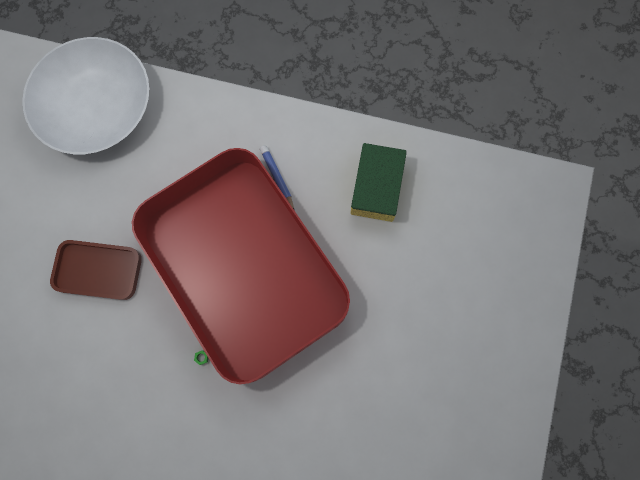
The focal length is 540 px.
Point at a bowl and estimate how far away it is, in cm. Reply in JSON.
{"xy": [85, 95], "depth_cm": 77.0}
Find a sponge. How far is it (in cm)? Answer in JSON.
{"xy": [378, 182], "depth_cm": 69.5}
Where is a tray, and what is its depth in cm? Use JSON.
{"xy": [96, 270], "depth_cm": 71.5}
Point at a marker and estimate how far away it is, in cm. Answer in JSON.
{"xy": [276, 174], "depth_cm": 72.9}
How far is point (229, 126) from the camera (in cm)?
75.8
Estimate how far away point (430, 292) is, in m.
0.700
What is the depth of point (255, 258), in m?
0.713
